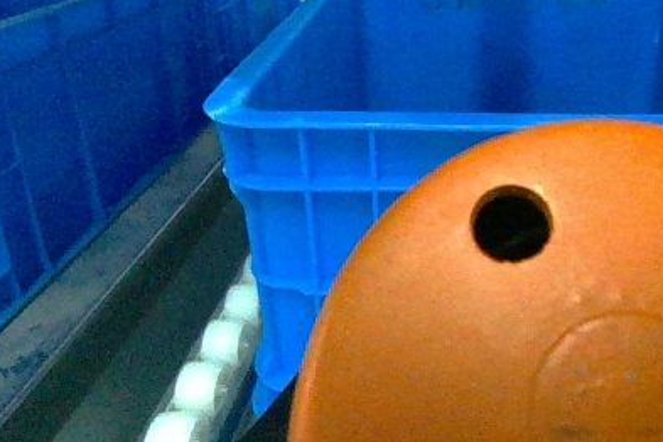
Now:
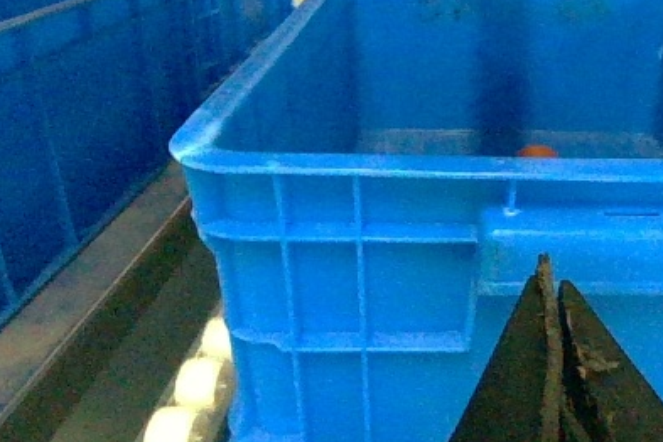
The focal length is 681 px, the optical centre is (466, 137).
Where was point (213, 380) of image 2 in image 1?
[236, 339]
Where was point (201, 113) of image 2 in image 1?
[229, 81]
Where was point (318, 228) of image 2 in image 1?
[337, 179]
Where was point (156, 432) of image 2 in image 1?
[185, 383]
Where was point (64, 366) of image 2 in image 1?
[101, 325]
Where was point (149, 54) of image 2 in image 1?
[168, 44]
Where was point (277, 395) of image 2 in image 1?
[300, 337]
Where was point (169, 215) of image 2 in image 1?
[191, 192]
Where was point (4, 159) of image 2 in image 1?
[40, 136]
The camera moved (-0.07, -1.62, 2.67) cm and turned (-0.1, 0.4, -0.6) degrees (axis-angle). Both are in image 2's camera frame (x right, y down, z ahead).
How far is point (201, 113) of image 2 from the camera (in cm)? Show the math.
In image 1: (229, 81)
Lens distortion: small
With the camera's turn undone = (229, 81) rotated by (0.1, -0.4, 0.6) degrees = (224, 77)
Parallax in y = 77 - 113 = -36 px
Pixels from centre = 77 - 137 = -60 px
Depth = (focal length * move down - pixels from centre * move ahead) / parallax = (681 * (-1.62) - (-60) * 2.67) / (-36) = (-1103.22 - (-160.2)) / (-36) = -943.02 / (-36) = 26.2 cm
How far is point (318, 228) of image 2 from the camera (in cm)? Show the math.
In image 1: (337, 179)
Lens distortion: small
With the camera's turn undone = (337, 179) rotated by (0.1, -0.4, 0.6) degrees = (332, 176)
Parallax in y = 176 - 228 = -52 px
Pixels from centre = 176 - 137 = 39 px
Depth = (focal length * move down - pixels from centre * move ahead) / parallax = (681 * (-1.62) - 39 * 2.67) / (-52) = (-1103.22 - 104.13) / (-52) = -1207.35 / (-52) = 23.2 cm
